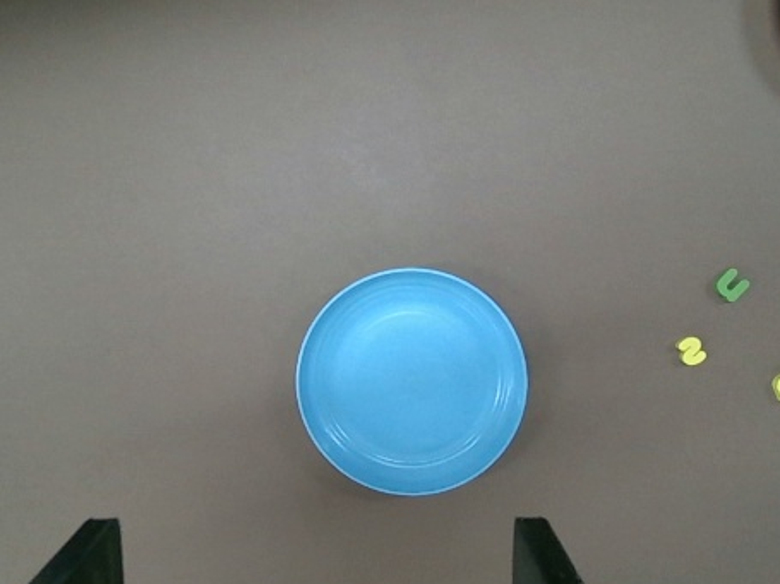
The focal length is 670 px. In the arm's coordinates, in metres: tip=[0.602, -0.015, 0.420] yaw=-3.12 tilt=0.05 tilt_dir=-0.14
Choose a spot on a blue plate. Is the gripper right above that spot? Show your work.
Blue plate: pixel (412, 372)
Spot straight below the gripper: (374, 313)
Gap right in the image ≈ 0.033 m
Gap up in the image ≈ -0.053 m
Image right, in the arm's axes = (cos(yaw), sin(yaw)) = (cos(-3.12), sin(-3.12)) = (-1.000, -0.022)
Image up, in the arm's axes = (-sin(yaw), cos(yaw)) = (0.022, -1.000)
Move = gap right × image right + gap up × image up = 0.033 × (-1.000, -0.022) + (-0.053) × (0.022, -1.000) = (-0.034, 0.052) m
Goal = tip + move = (0.602, -0.015) + (-0.034, 0.052) = (0.568, 0.037) m
Length of the move = √((-0.034)² + 0.052²) = 0.062 m
Lined up (within 0.02 m)? 0.062 ≥ 0.02, so no
